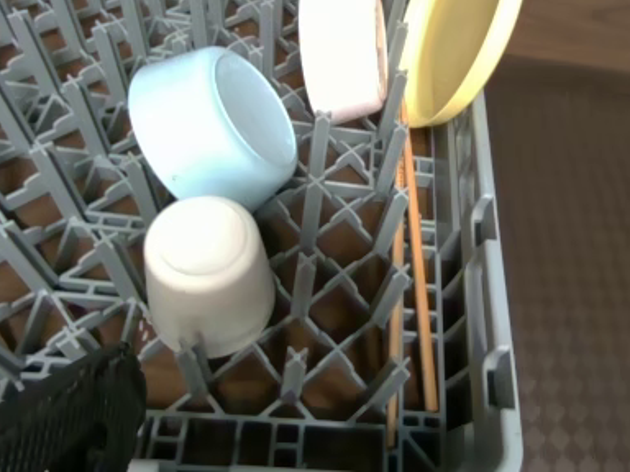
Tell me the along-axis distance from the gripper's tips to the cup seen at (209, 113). Approximately 8.6 in.
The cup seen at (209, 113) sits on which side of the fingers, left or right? Left.
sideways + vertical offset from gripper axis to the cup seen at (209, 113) Left 4.0 in, down 1.1 in.
